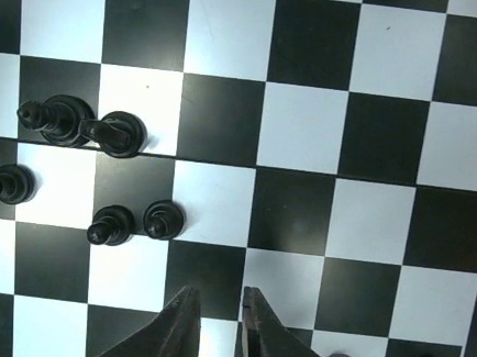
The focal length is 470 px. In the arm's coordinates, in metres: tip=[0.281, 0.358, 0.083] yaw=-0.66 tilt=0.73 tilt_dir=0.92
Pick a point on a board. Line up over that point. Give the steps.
Board: pixel (342, 103)
Where the gripper would land: (227, 269)
Offset right in the picture ≈ 0.044 m
Offset up in the picture ≈ 0.064 m
Picture right, in the arm's axes = (cos(yaw), sin(yaw)) = (cos(-0.66), sin(-0.66)) = (0.790, -0.613)
Picture up, in the arm's axes = (-sin(yaw), cos(yaw)) = (0.613, 0.790)
Move = offset right × picture right + offset up × picture up = 0.044 × (0.790, -0.613) + 0.064 × (0.613, 0.790) = (0.074, 0.024) m
New position = tip + move = (0.281, 0.358) + (0.074, 0.024) = (0.355, 0.382) m
Length of the move = √(0.074² + 0.024²) = 0.078 m
Already lined up (within 0.02 m)? 0.078 ≥ 0.02, so no
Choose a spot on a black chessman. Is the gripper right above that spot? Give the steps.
Black chessman: pixel (112, 221)
Where the gripper would land: (227, 269)
Offset right in the picture ≈ -0.044 m
Offset up in the picture ≈ 0.020 m
Picture right, in the arm's axes = (cos(yaw), sin(yaw)) = (cos(-0.66), sin(-0.66)) = (0.790, -0.613)
Picture up, in the arm's axes = (-sin(yaw), cos(yaw)) = (0.613, 0.790)
Move = offset right × picture right + offset up × picture up = -0.044 × (0.790, -0.613) + 0.020 × (0.613, 0.790) = (-0.022, 0.043) m
New position = tip + move = (0.281, 0.358) + (-0.022, 0.043) = (0.259, 0.401) m
Length of the move = √((-0.022)² + 0.043²) = 0.048 m
Lined up (within 0.02 m)? 0.048 ≥ 0.02, so no
